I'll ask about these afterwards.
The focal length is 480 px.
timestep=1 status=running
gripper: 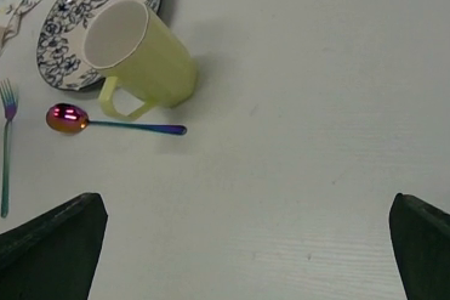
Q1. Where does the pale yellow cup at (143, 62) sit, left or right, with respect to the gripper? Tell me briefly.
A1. left

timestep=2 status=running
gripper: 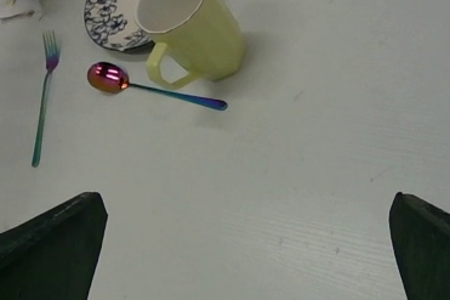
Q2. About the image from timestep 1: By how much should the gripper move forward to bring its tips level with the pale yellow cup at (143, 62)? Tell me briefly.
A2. About 0.270 m along the axis.

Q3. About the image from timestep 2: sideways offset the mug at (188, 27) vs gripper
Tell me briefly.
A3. Estimate: 0.054 m left.

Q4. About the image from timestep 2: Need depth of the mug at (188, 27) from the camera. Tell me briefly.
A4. Approximately 0.444 m.

